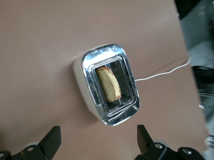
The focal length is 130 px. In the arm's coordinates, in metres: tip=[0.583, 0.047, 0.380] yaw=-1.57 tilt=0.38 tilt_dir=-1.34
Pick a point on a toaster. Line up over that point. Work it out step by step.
Toaster: pixel (88, 89)
Spot straight below the gripper: (69, 93)
Offset right in the image ~ 0.037 m
Offset up in the image ~ 0.029 m
Image right, in the arm's axes = (cos(yaw), sin(yaw)) = (cos(-1.57), sin(-1.57)) = (0.001, -1.000)
Image up, in the arm's axes = (-sin(yaw), cos(yaw)) = (1.000, 0.001)
Move = offset right * image right + offset up * image up = 0.037 * (0.001, -1.000) + 0.029 * (1.000, 0.001) = (0.029, -0.037) m
Target = tip + move = (0.583, 0.047) + (0.029, -0.037) = (0.612, 0.010) m
Length of the move = sqrt(0.029**2 + (-0.037)**2) = 0.047 m
Lined up to begin with (within 0.02 m)? 0.047 >= 0.02, so no
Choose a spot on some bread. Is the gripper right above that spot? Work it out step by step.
Bread: pixel (108, 83)
Spot straight below the gripper: (69, 93)
Offset right in the image ~ 0.089 m
Offset up in the image ~ 0.045 m
Image right, in the arm's axes = (cos(yaw), sin(yaw)) = (cos(-1.57), sin(-1.57)) = (0.001, -1.000)
Image up, in the arm's axes = (-sin(yaw), cos(yaw)) = (1.000, 0.001)
Move = offset right * image right + offset up * image up = 0.089 * (0.001, -1.000) + 0.045 * (1.000, 0.001) = (0.045, -0.089) m
Target = tip + move = (0.583, 0.047) + (0.045, -0.089) = (0.628, -0.042) m
Length of the move = sqrt(0.045**2 + (-0.089)**2) = 0.100 m
Lined up (within 0.02 m)? 0.100 >= 0.02, so no
